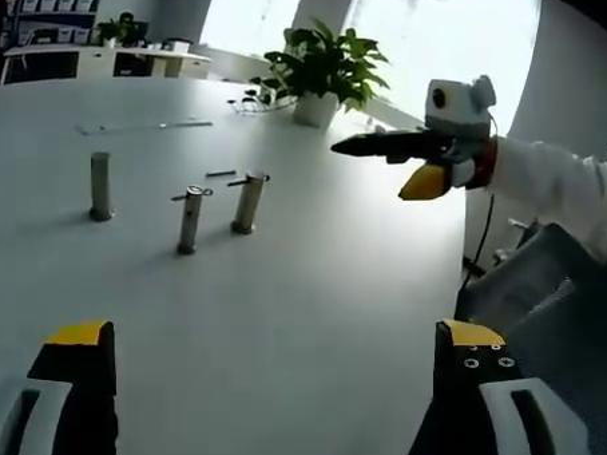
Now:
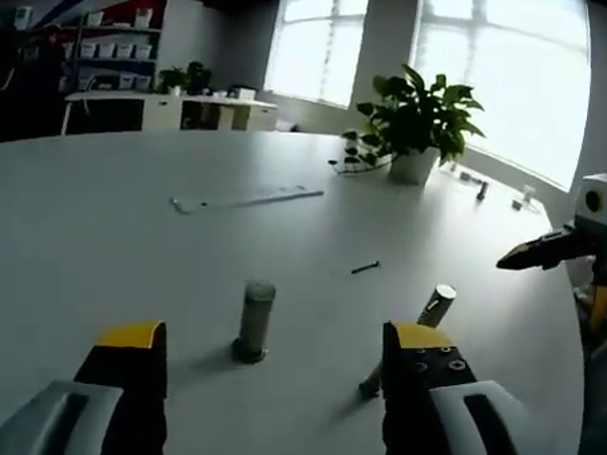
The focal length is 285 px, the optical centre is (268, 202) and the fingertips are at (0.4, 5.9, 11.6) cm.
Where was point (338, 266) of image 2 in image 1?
[199, 171]
